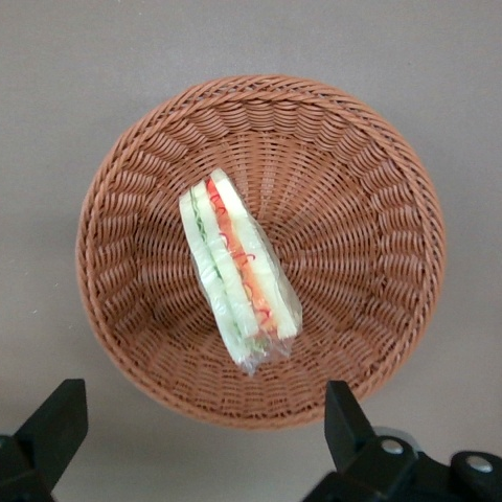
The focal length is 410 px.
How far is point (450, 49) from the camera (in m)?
0.333
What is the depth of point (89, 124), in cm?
34.8
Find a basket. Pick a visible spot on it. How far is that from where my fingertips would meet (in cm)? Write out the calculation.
Where the fingertips would meet: pixel (209, 386), depth ≈ 16.3 cm
Basket: pixel (351, 251), depth ≈ 35.9 cm
Ahead = object depth − fingertip depth = 35.9 − 16.3 = 19.6 cm
Right of the fingertips ≈ 11.2 cm
Down from the fingertips ≈ -5.7 cm
Straight-line distance = √(ahead² + right² + down²) = √(19.6² + 11.2² + (-5.7)²) = 23.3 cm
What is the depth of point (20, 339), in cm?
39.7
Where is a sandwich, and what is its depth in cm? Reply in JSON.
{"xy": [236, 270], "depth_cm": 27.4}
